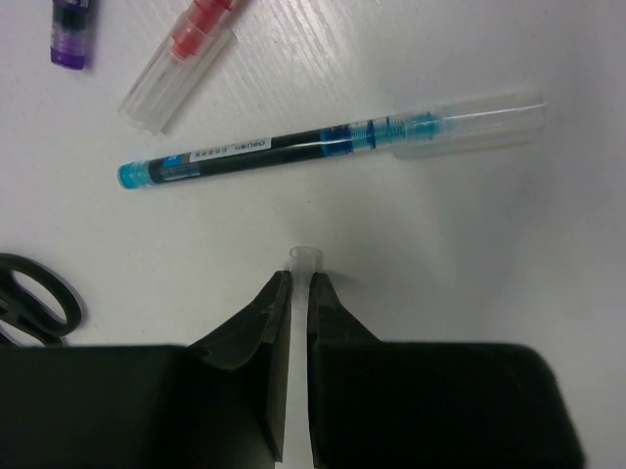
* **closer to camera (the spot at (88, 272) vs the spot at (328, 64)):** The spot at (328, 64).
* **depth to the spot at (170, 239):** 0.15 m.
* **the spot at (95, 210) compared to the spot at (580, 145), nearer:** The spot at (580, 145).
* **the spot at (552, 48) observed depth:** 0.11 m.
